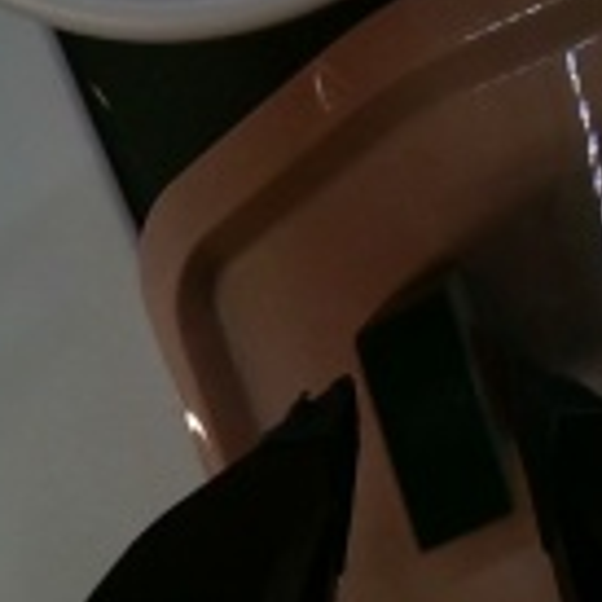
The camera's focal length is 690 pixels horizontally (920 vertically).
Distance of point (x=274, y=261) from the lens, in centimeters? About 17.4 centimeters
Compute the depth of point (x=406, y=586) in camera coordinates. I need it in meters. About 0.175 meters
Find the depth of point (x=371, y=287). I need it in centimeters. About 16.9 centimeters
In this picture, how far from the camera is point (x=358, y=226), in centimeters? About 16.8 centimeters
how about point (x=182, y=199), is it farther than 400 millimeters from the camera No
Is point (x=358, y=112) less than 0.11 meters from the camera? No
